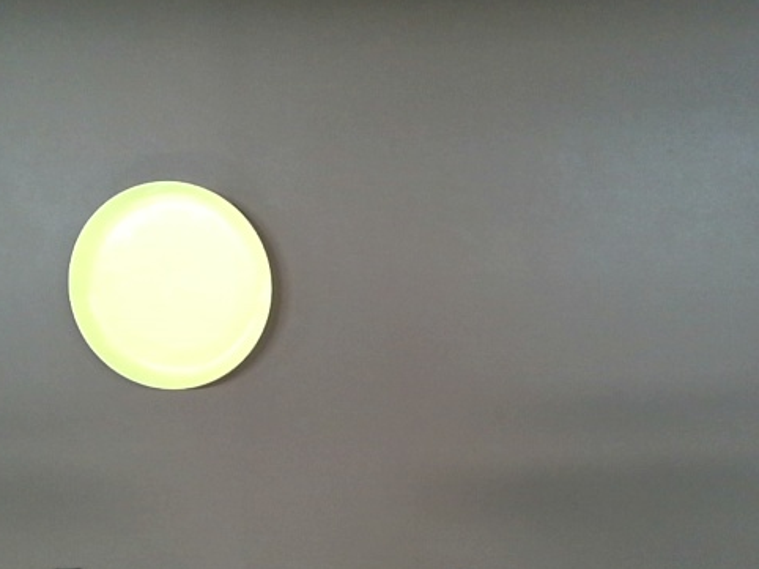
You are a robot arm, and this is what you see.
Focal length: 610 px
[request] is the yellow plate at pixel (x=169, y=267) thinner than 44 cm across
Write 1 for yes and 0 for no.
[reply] 1
